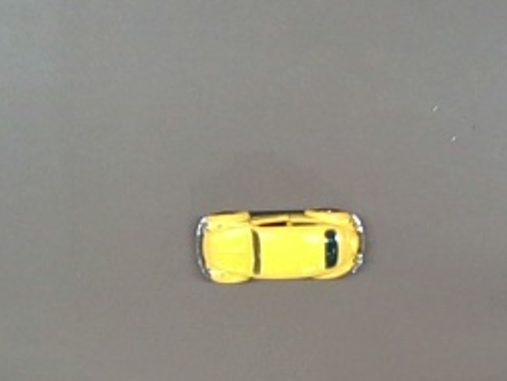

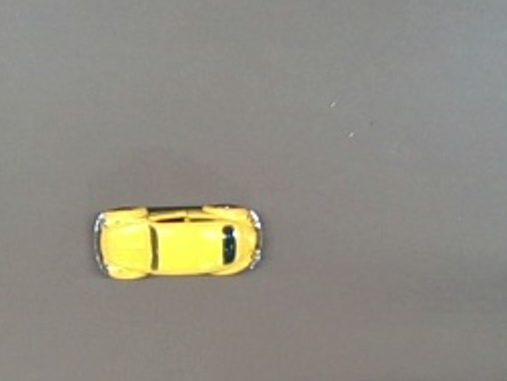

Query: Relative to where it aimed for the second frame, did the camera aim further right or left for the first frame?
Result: left
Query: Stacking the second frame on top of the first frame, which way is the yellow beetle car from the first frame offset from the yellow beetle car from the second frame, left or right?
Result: right
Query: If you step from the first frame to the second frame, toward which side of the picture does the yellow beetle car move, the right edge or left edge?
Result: left edge
